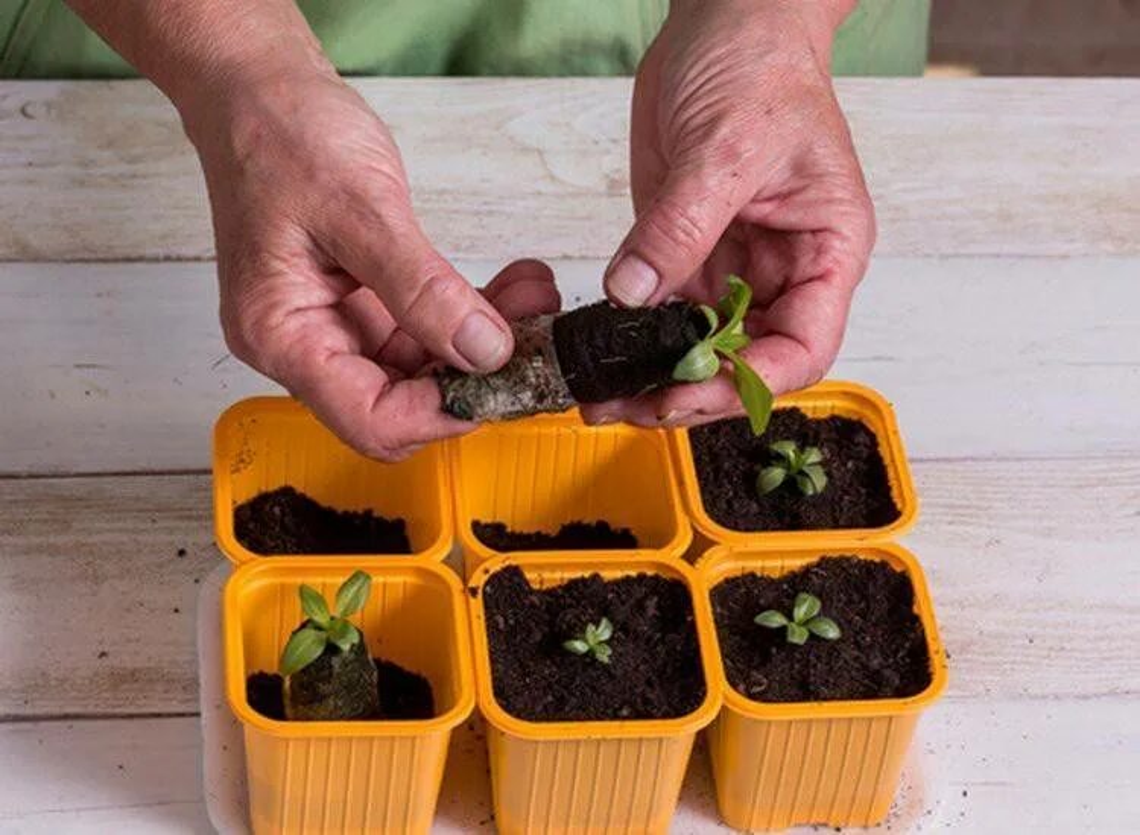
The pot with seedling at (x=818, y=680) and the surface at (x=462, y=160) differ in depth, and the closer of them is the pot with seedling at (x=818, y=680).
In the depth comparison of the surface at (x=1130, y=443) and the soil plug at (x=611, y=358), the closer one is the soil plug at (x=611, y=358).
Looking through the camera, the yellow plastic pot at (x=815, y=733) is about 38.4 inches away.
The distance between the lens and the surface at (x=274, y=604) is 38.9 inches.
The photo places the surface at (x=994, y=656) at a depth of 41.2 inches.
